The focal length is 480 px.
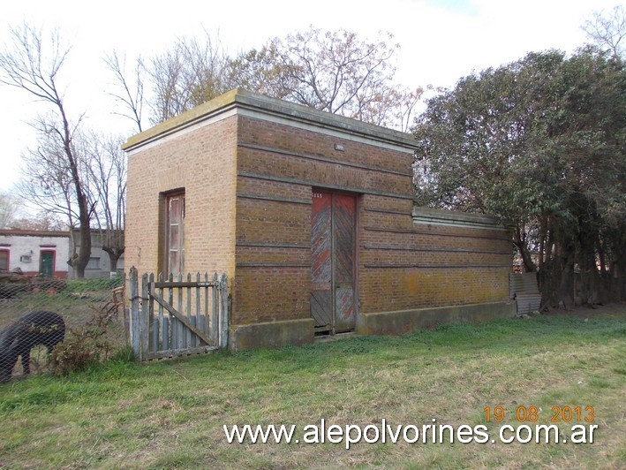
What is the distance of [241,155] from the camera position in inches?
325

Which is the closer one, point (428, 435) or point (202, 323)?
point (428, 435)

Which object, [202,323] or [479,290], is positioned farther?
[479,290]

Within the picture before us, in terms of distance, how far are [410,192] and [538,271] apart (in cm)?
718

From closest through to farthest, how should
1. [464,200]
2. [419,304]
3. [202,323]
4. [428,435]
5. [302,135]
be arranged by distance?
[428,435] → [202,323] → [302,135] → [419,304] → [464,200]

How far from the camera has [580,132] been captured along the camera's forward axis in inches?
477

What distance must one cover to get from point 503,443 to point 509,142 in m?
10.6

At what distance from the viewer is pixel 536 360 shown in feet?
24.6

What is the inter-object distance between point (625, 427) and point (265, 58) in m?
24.2

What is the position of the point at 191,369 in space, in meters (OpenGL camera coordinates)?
(-1.72, -1.90, -6.72)

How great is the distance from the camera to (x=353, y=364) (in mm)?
7246

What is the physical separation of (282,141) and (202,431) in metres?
5.71

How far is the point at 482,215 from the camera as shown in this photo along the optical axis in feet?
42.8

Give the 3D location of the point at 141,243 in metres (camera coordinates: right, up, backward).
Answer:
(-3.87, -0.19, -10.78)

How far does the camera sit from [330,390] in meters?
5.76

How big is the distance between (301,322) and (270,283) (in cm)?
97

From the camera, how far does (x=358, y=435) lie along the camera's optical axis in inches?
172

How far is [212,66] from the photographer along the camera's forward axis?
24489 millimetres

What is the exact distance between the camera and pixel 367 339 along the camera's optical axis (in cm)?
936

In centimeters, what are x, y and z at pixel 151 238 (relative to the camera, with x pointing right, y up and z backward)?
(-353, -7, -1041)

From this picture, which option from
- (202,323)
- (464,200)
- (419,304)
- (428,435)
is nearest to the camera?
(428,435)

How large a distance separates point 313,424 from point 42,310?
4362 millimetres
